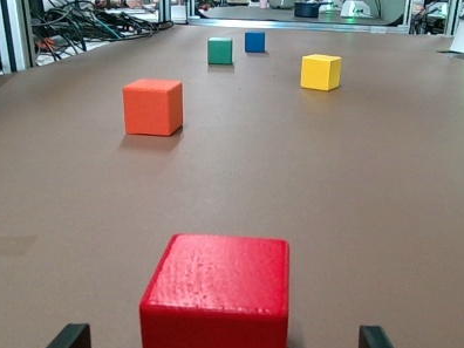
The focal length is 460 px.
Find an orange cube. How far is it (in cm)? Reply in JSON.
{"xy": [152, 101], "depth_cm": 45.6}
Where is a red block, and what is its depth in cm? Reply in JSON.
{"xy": [212, 308], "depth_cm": 14.5}
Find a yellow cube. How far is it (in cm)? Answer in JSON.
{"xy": [319, 72], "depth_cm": 72.0}
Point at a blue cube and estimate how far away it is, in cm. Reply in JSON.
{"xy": [254, 36], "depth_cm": 114.9}
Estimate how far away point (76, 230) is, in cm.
28.1
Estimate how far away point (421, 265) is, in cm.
25.8
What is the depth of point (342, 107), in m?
0.61
